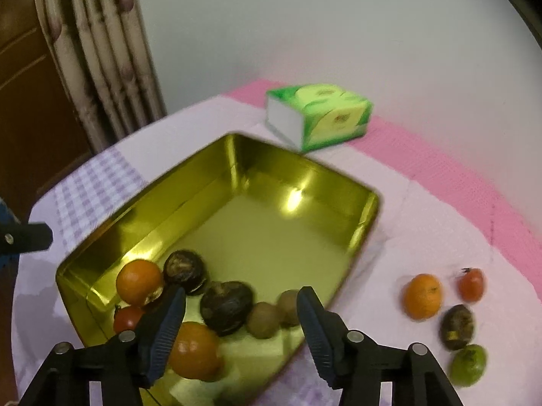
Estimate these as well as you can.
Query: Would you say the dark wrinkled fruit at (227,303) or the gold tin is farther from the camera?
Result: The gold tin, I'd say.
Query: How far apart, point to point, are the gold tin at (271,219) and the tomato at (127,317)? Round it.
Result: roughly 0.15 meters
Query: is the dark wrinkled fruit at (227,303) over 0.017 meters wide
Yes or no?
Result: yes
